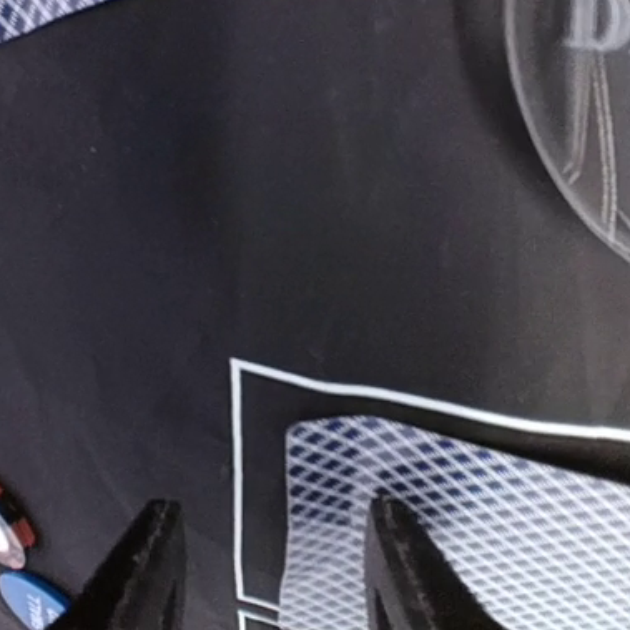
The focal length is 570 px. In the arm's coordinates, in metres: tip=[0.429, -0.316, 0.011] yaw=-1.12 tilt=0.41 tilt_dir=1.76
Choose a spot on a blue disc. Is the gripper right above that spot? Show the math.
Blue disc: pixel (35, 602)
Where the gripper would land: (286, 503)
Error right in the image ≈ -0.093 m
Error up in the image ≈ -0.096 m
Image right, in the arm's axes = (cos(yaw), sin(yaw)) = (cos(-1.12), sin(-1.12)) = (0.436, -0.900)
Image up, in the arm's axes = (-sin(yaw), cos(yaw)) = (0.900, 0.436)
Move = error right × image right + error up × image up = -0.093 × (0.436, -0.900) + (-0.096) × (0.900, 0.436) = (-0.127, 0.042) m
Target = tip + move = (0.429, -0.316) + (-0.127, 0.042) = (0.302, -0.274) m
Distance to move = √((-0.127)² + 0.042²) = 0.134 m
Lined up (within 0.02 m)? 0.134 ≥ 0.02, so no
